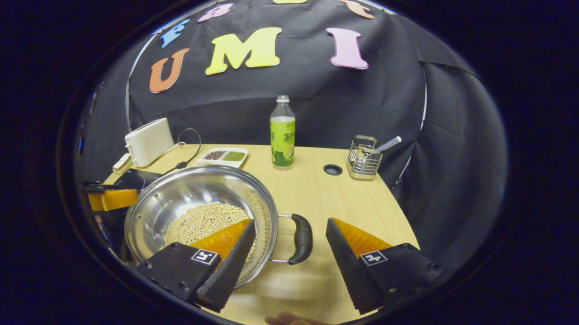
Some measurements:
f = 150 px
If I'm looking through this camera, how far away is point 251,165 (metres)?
Depth: 0.409 m.
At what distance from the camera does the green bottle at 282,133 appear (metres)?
Roughly 0.334 m.
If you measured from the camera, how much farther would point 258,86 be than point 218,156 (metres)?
Roughly 0.082 m.
